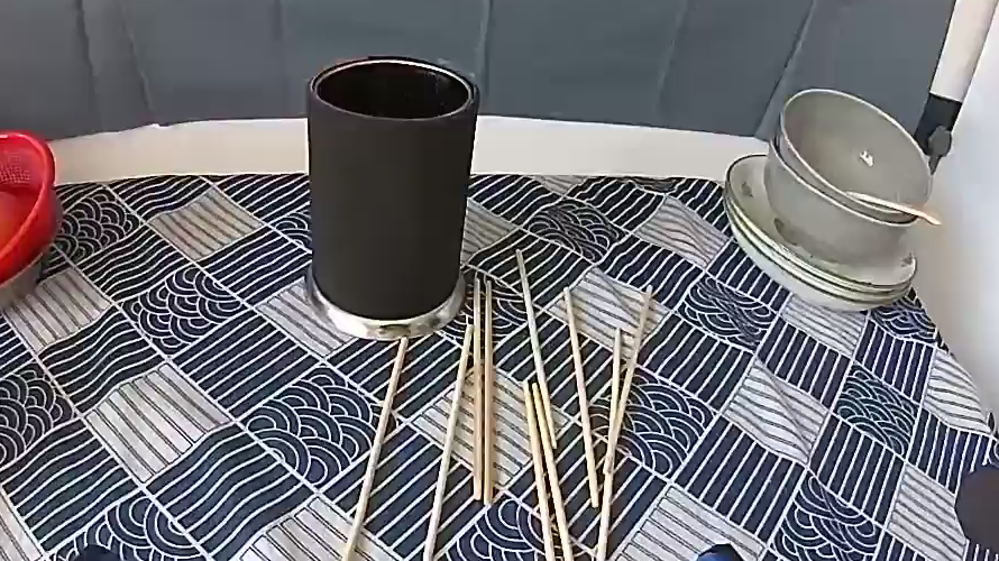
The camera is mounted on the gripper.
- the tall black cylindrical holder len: 195 mm
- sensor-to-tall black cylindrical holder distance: 375 mm
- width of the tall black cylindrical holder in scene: 99 mm
